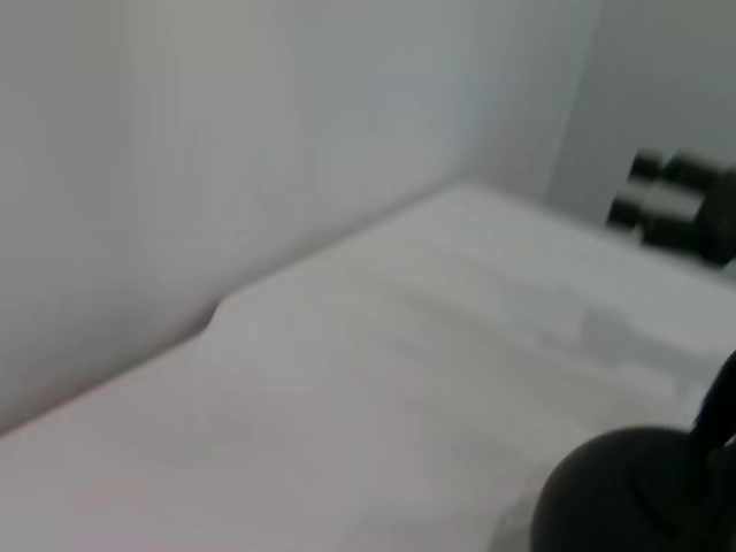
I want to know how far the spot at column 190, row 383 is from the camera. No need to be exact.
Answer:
48cm.
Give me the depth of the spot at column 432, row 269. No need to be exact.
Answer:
68cm.
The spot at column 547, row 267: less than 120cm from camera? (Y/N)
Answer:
Y.
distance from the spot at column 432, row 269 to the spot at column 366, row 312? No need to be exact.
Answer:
11cm.
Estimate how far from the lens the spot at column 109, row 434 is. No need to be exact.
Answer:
43cm.
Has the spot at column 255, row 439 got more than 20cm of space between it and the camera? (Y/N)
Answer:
Y.
